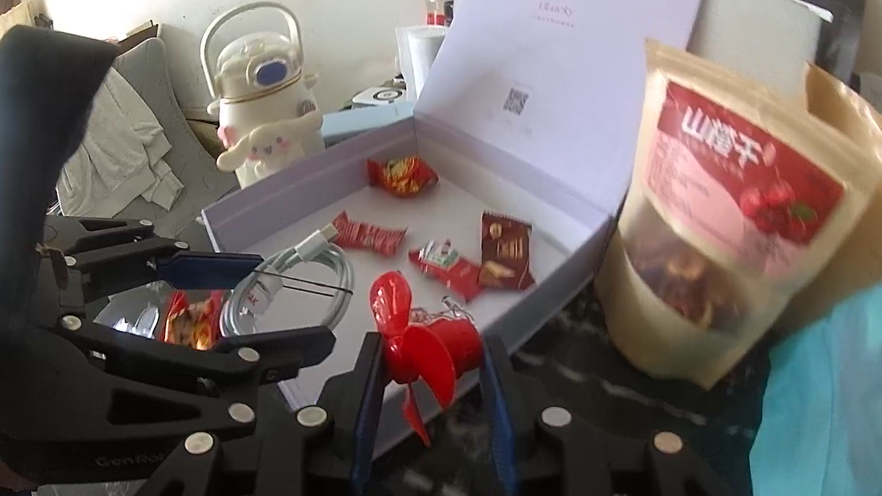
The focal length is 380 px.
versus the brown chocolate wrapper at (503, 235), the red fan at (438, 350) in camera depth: closer
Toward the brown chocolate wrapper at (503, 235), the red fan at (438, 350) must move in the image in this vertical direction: up.
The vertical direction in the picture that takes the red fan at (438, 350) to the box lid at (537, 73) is up.
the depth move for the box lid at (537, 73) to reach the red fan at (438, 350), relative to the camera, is closer
